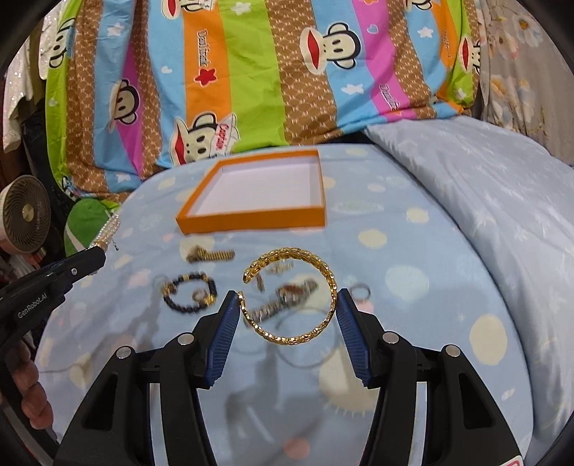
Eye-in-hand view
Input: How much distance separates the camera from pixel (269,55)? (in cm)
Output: 49.3 cm.
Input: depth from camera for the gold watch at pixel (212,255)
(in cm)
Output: Depth: 26.4 cm.
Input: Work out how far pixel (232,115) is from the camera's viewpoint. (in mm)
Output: About 536 mm.
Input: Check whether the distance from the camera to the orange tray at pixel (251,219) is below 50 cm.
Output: yes
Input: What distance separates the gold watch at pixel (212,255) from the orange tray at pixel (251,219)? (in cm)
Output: About 6.8 cm.
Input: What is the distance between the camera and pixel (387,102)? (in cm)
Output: Close to 52.0 cm.
